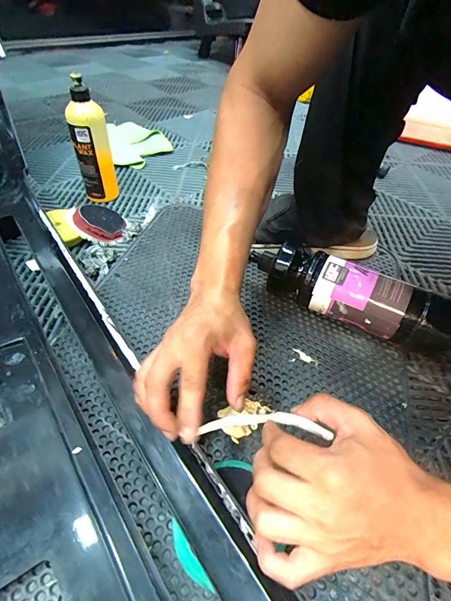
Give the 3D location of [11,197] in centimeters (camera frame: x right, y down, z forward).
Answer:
(-39.0, -18.8, 61.1)

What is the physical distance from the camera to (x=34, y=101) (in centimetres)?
104.5

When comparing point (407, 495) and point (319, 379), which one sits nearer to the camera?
point (407, 495)

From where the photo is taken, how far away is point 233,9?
1.390 meters

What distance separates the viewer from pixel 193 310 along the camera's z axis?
0.327m

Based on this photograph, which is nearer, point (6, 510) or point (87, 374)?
point (6, 510)

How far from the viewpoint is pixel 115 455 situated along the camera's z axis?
340 mm

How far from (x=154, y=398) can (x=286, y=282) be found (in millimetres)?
247

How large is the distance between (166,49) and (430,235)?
153.3cm

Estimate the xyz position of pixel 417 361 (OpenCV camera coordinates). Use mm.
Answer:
(256, 81, 444)

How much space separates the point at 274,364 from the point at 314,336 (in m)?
0.074

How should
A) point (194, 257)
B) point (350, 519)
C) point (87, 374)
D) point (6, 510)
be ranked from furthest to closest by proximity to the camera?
point (194, 257)
point (87, 374)
point (6, 510)
point (350, 519)

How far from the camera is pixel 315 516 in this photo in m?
0.218

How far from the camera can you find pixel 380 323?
1.379 ft

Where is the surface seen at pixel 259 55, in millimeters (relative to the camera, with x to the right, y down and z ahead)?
(31, -226, 308)

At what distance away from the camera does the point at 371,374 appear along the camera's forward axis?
0.422 metres

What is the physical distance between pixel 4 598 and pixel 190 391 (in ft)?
0.702

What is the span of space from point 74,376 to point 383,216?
638 mm

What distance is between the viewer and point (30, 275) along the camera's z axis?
1.703 ft

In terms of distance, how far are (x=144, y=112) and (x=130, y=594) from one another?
3.631 feet

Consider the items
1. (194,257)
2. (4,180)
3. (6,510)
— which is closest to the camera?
(6,510)

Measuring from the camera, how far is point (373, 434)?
0.811 ft

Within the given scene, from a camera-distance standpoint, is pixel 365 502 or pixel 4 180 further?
pixel 4 180
